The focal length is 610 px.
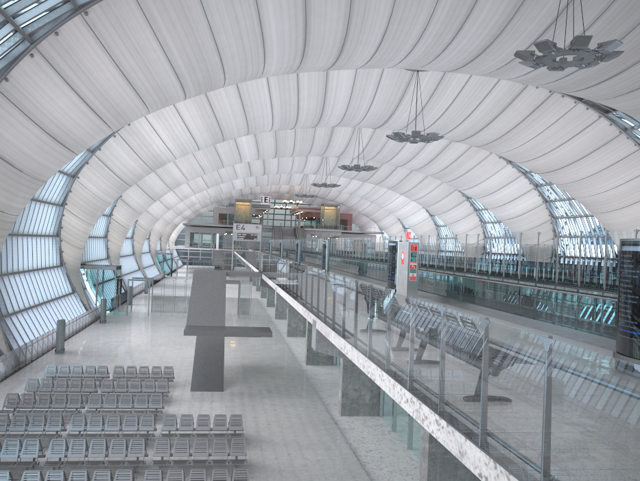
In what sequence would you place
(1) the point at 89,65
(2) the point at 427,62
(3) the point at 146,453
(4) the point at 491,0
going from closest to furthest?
1. (3) the point at 146,453
2. (1) the point at 89,65
3. (4) the point at 491,0
4. (2) the point at 427,62

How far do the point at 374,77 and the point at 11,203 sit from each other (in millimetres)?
26064

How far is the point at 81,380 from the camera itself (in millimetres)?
25859

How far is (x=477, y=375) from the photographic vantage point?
16.8 ft

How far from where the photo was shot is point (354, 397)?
2405cm

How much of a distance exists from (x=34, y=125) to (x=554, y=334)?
75.9 ft

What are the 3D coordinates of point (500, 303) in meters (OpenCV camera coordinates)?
(4.46, 1.55, 15.11)

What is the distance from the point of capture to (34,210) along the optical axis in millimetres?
38308

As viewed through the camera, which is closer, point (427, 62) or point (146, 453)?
point (146, 453)

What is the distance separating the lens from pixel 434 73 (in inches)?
1725

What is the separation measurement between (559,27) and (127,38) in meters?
20.0

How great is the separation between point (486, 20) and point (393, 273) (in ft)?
50.7

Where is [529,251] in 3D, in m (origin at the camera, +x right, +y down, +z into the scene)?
(5.77, 0.29, 16.87)

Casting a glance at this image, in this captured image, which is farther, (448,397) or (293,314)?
(293,314)

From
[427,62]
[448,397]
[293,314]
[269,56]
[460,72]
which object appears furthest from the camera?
[293,314]

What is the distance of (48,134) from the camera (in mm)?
27007

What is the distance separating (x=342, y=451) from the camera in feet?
64.3

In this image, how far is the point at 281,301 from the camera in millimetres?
23602

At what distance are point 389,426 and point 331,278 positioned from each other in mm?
12815

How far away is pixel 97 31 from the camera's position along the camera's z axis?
24.2 meters

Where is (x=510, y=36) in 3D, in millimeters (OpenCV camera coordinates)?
(9399, -10060, 30128)

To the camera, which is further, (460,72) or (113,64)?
(460,72)

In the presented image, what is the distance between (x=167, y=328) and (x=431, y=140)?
23.2 m
